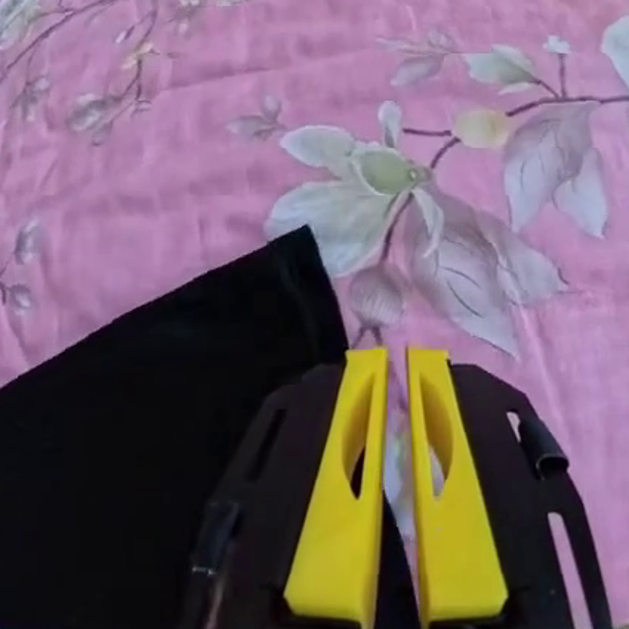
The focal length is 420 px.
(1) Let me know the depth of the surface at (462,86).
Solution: About 9.4 in.
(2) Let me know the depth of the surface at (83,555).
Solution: About 9.9 in.
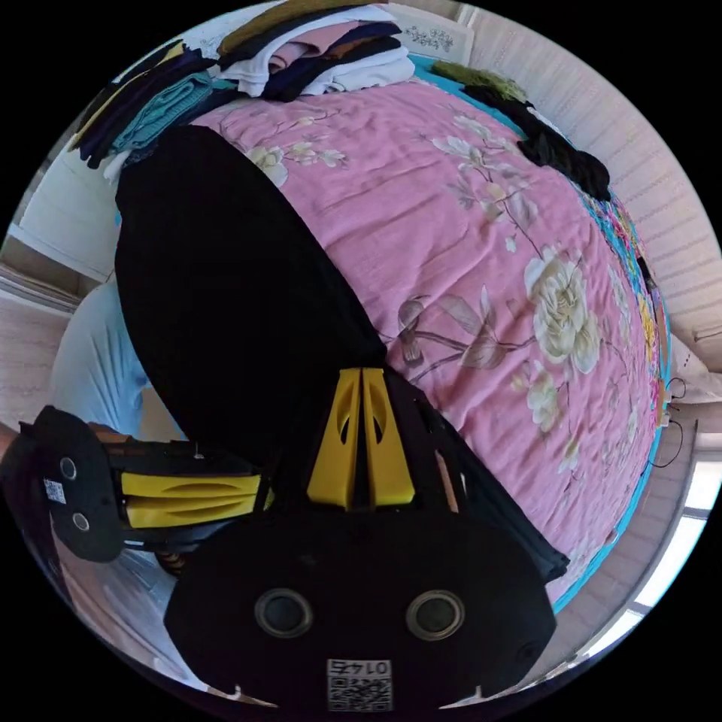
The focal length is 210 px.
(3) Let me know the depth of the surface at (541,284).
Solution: About 7.7 in.
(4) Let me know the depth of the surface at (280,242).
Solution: About 6.2 in.
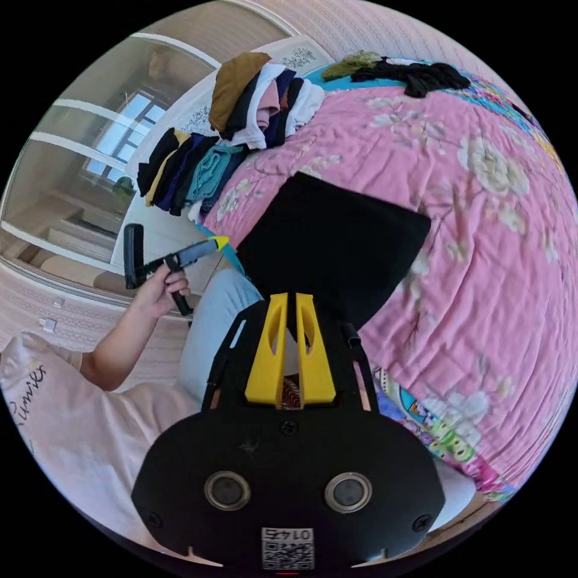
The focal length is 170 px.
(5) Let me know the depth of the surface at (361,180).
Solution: About 9.9 in.
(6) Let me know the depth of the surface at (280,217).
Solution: About 12.7 in.
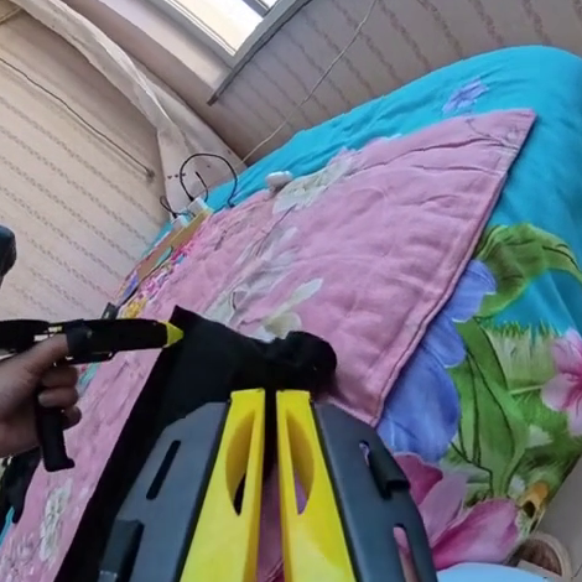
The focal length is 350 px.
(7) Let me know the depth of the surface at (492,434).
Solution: About 7.3 in.
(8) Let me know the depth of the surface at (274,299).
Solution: About 14.8 in.
